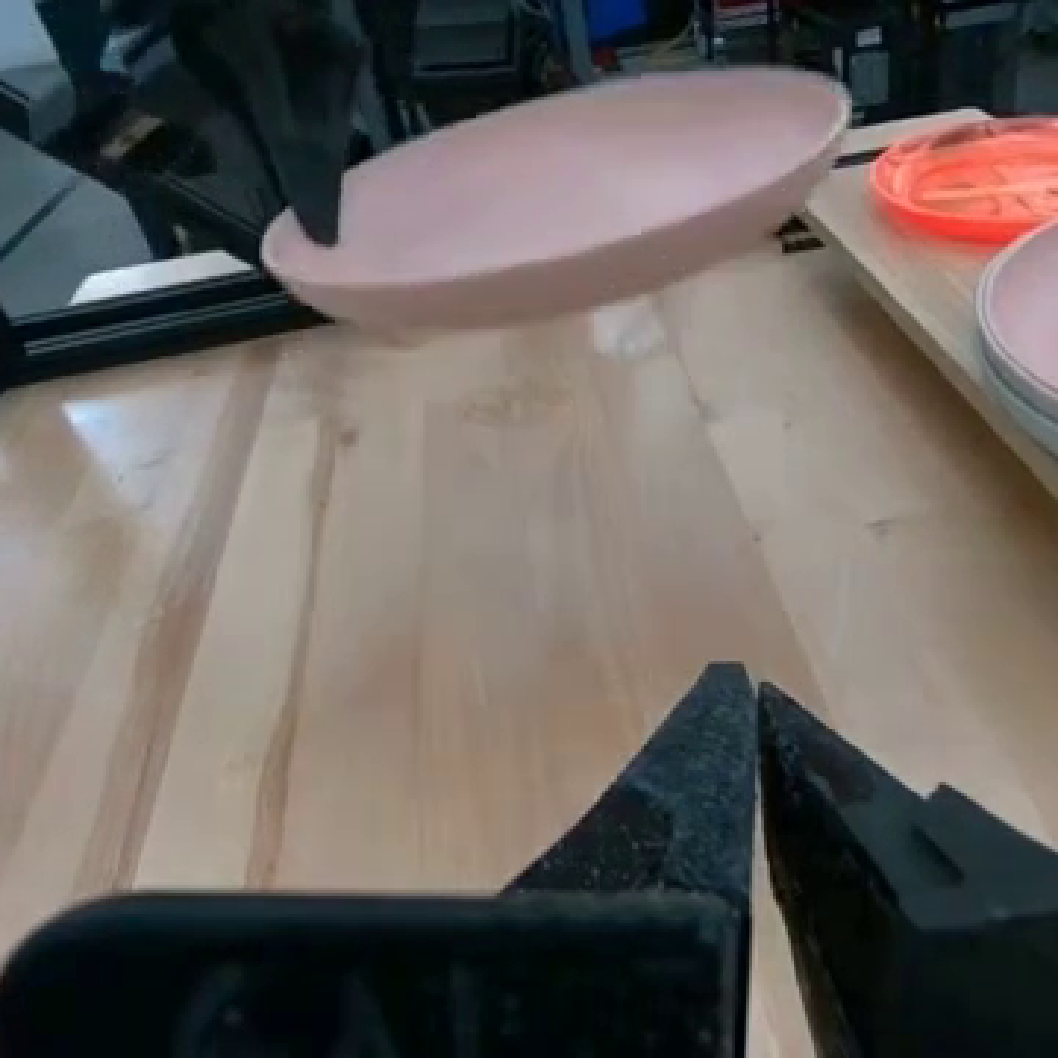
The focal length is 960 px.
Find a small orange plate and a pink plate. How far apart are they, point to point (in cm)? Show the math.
Small orange plate: pixel (977, 180), depth ≈ 51.8 cm
Pink plate: pixel (571, 201), depth ≈ 34.2 cm
Gap in the image plane ≈ 22.1 cm
Depth gap = 51.8 − 34.2 = 17.6 cm
Straight-line distance = √(gap in the image plane² + depth gap²) = √(22.1² + 17.6²) = 28.3 cm
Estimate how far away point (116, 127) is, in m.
0.364
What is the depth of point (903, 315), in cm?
44.0
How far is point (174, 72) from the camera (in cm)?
32.8
